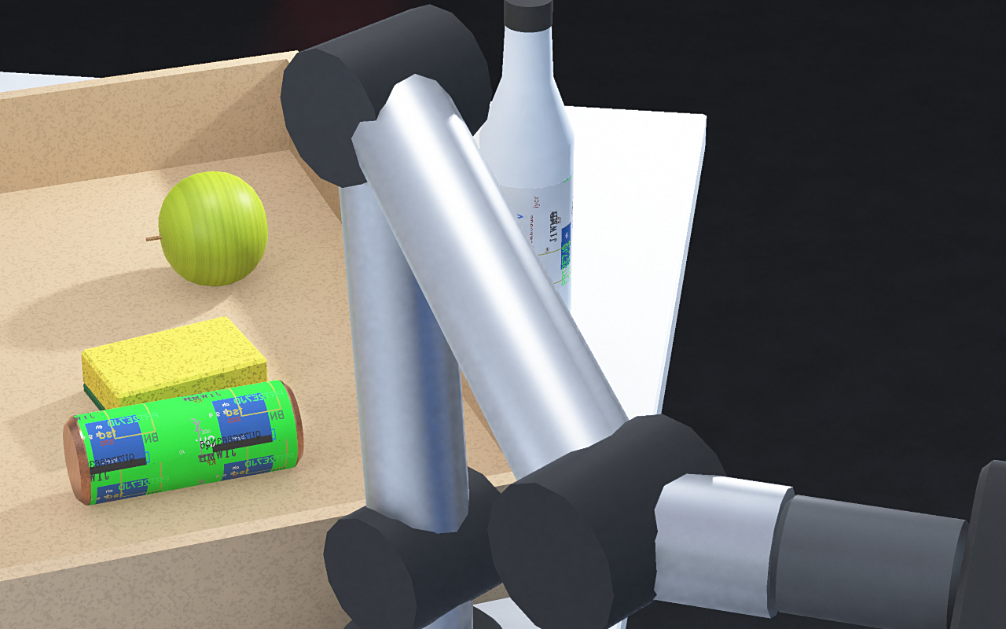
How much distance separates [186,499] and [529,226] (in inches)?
11.35

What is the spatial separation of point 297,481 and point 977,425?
5.570ft

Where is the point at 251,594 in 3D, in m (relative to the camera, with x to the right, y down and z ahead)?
(-0.136, 0.151, 1.614)

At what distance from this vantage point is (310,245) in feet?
6.699

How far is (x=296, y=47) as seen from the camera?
4.246m

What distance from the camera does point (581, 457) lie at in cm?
120.0

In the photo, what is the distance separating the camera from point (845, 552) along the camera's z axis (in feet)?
3.833

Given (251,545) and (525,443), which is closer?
(525,443)

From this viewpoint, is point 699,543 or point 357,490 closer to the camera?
point 699,543

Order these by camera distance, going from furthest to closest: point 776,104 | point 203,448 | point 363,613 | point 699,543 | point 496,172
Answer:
1. point 776,104
2. point 496,172
3. point 203,448
4. point 363,613
5. point 699,543

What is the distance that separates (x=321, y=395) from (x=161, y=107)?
34.7 centimetres

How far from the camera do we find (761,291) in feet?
11.869

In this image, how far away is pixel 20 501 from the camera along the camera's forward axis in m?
1.756

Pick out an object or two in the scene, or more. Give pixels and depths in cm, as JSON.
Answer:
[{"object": "can", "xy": [182, 442], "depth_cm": 173.7}]

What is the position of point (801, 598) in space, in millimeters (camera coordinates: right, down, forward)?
(117, 112, 1178)

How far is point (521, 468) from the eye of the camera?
4.055 feet

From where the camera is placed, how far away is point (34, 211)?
6.840 feet

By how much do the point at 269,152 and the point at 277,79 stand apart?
57 millimetres
